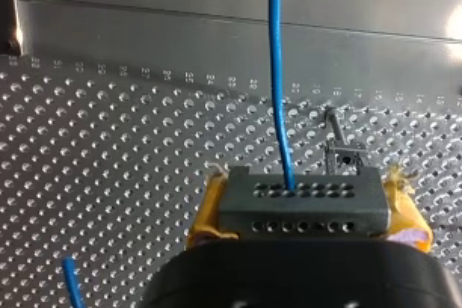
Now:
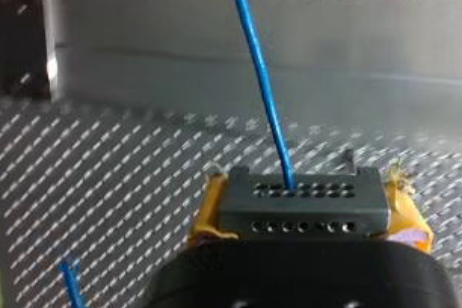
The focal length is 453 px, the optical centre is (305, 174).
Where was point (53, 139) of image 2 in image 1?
[24, 95]
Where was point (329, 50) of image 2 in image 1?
[311, 5]
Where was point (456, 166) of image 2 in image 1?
[434, 125]
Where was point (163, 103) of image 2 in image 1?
[140, 58]
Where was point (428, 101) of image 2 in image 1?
[407, 59]
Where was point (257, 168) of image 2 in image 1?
[240, 126]
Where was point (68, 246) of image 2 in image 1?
[42, 207]
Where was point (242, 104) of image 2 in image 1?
[219, 63]
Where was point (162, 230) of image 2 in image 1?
[140, 190]
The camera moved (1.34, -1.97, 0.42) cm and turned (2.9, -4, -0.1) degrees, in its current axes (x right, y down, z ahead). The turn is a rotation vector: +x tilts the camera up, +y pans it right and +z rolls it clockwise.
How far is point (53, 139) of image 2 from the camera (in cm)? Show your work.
Same point in image 1: (24, 95)
Lens distortion: small
With the camera's turn undone = (24, 95) rotated by (-2.9, 4, 0.1) degrees = (68, 121)
Disparity in y = 121 - 139 = -18 px
Pixels from centre = 121 - 174 = -53 px
Depth = (focal length × move down - pixels from centre × move ahead) / disparity = (453 × (-1.97) - (-53) × 0.42) / (-18) = (-892.41 - (-22.26)) / (-18) = -870.15 / (-18) = 48.3 cm
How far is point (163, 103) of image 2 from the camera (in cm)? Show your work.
Same point in image 1: (140, 58)
Lens distortion: small
With the camera's turn undone = (140, 58) rotated by (-2.9, 4, 0.1) degrees = (177, 84)
Disparity in y = 84 - 103 = -19 px
Pixels from centre = 84 - 174 = -90 px
Depth = (focal length × move down - pixels from centre × move ahead) / disparity = (453 × (-1.97) - (-90) × 0.42) / (-19) = (-892.41 - (-37.8)) / (-19) = -854.61 / (-19) = 45.0 cm
